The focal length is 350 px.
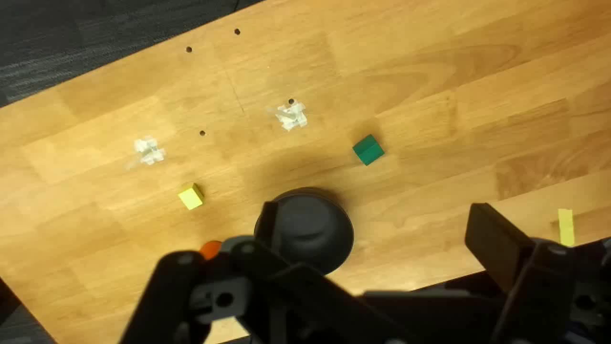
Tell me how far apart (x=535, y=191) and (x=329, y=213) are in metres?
0.369

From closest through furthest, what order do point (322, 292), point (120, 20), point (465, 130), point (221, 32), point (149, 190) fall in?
point (322, 292), point (221, 32), point (465, 130), point (149, 190), point (120, 20)

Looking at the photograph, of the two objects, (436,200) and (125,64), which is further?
(436,200)

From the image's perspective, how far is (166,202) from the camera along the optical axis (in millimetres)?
642

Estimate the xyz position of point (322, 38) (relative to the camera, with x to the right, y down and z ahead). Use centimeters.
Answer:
(2.3, -20.5, 53.0)

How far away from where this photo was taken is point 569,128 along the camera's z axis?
57.9 cm

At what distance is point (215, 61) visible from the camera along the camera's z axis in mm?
546

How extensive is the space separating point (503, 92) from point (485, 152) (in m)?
0.100

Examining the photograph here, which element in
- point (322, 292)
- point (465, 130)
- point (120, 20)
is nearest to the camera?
point (322, 292)

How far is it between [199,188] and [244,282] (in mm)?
549

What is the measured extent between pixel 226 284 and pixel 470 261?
683 millimetres

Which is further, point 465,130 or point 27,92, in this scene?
point 27,92

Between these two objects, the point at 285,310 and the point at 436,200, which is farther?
the point at 436,200

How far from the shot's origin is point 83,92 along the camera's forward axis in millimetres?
567

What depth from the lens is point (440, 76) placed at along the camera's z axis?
1.801 ft

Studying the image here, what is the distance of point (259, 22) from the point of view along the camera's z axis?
1.717 ft

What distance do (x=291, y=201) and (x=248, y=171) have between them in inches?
3.71

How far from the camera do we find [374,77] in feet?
1.809

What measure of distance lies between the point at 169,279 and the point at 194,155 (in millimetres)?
535

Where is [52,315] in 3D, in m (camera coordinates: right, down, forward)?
(-0.544, 0.301, 0.748)

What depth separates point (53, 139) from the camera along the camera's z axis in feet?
1.960

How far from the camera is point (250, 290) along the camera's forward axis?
0.113 m

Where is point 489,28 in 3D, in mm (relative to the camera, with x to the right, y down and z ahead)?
(270, -216, 522)
